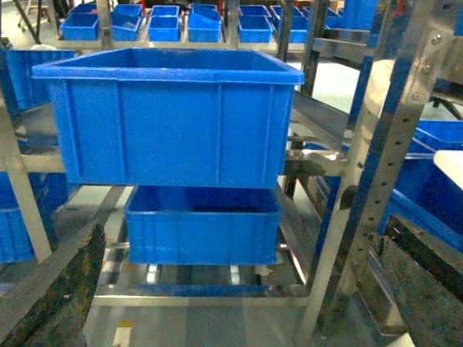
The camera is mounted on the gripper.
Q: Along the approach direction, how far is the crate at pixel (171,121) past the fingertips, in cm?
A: Estimated 33.6 cm.
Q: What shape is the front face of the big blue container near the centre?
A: Rectangular
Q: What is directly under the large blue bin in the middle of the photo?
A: A smaller blue bin sits below it, lower in the metal rack.
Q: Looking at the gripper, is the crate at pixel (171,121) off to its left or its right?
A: I'd say left.
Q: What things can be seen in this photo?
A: Blue bins, metal racks and gripper fingers
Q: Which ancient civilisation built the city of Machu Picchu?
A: The Inca civilisation built Machu Picchu in the Andes of what is now Peru.
